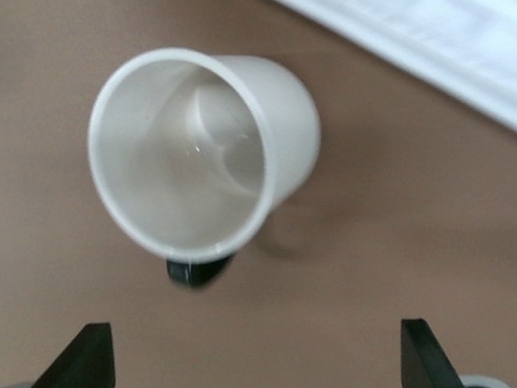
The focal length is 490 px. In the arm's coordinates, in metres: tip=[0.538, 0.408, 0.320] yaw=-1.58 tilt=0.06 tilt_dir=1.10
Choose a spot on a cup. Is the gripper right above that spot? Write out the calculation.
Cup: pixel (202, 140)
Spot straight below the gripper: (284, 226)
Offset right in the picture ≈ -0.048 m
Offset up in the picture ≈ 0.055 m
Picture right, in the arm's axes = (cos(yaw), sin(yaw)) = (cos(-1.58), sin(-1.58)) = (-0.009, -1.000)
Picture up, in the arm's axes = (-sin(yaw), cos(yaw)) = (1.000, -0.009)
Move = offset right * picture right + offset up * picture up = -0.048 * (-0.009, -1.000) + 0.055 * (1.000, -0.009) = (0.055, 0.048) m
Goal = tip + move = (0.538, 0.408) + (0.055, 0.048) = (0.593, 0.456) m
Length of the move = sqrt(0.055^2 + 0.048^2) = 0.073 m
Lined up (within 0.02 m)? 0.073 >= 0.02, so no
